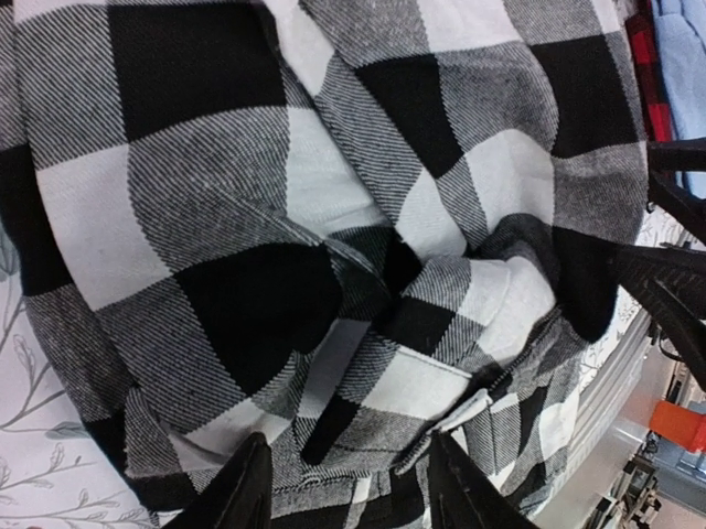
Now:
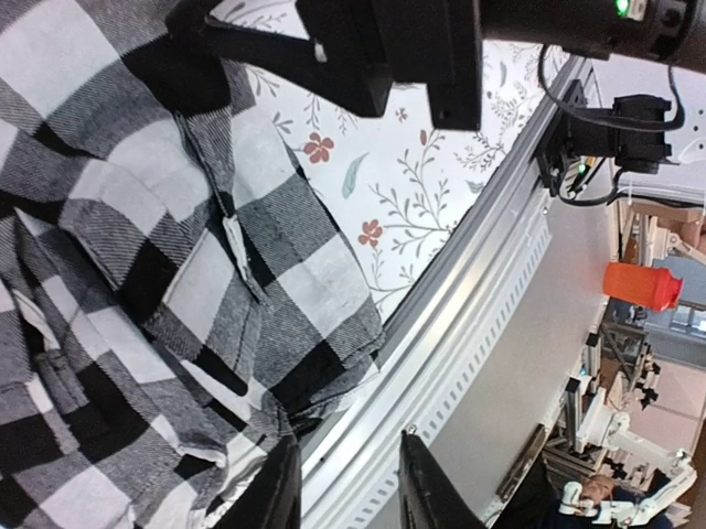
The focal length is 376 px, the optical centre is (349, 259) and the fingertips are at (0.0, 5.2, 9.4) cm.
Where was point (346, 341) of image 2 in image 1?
[554, 464]
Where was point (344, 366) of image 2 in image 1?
[545, 482]
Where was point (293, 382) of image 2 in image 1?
[518, 494]
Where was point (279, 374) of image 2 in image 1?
[514, 486]
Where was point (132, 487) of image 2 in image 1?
out of view
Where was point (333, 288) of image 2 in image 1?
[564, 424]
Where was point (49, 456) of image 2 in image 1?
out of view
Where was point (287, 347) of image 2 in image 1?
[522, 465]
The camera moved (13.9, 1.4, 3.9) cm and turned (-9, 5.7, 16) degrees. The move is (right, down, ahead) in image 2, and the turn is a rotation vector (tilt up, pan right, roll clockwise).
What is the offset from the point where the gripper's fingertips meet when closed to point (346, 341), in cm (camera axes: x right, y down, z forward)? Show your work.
In image 1: (554, 464)
Lens distortion: too large to triangulate
Depth by eye ≈ 18.3 cm
Right of the camera = (x − centre x) × depth ÷ focal length = (346 − 349) × 18.3 ÷ 376 = -0.1 cm
Down from the camera = (y − centre y) × depth ÷ focal length = (341 − 259) × 18.3 ÷ 376 = 4.0 cm
Offset = (right, down, depth) − fingertips = (-0.1, 4.0, 18.3) − (0.0, 5.2, 9.4) = (-0.1, -1.2, 8.9) cm
Would the fingertips close on that exact spot? no
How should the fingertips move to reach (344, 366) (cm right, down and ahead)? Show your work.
In image 1: (545, 482)
Lens distortion: too large to triangulate
Depth by eye ≈ 18.2 cm
Right of the camera = (x − centre x) × depth ÷ focal length = (344 − 349) × 18.2 ÷ 376 = -0.2 cm
Down from the camera = (y − centre y) × depth ÷ focal length = (366 − 259) × 18.2 ÷ 376 = 5.2 cm
Offset = (right, down, depth) − fingertips = (-0.2, 5.2, 18.2) − (0.0, 5.2, 9.4) = (-0.2, 0.0, 8.8) cm
Would the fingertips close on that exact spot? no
